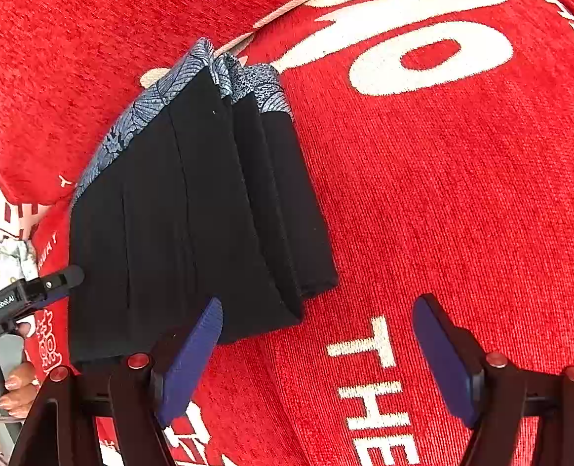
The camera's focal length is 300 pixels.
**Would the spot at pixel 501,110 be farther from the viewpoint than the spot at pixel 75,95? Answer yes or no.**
no

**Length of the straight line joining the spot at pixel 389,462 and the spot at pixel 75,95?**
approx. 16.8 inches

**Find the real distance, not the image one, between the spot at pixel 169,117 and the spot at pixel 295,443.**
approx. 9.5 inches

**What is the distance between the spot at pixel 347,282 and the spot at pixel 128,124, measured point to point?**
approx. 8.0 inches

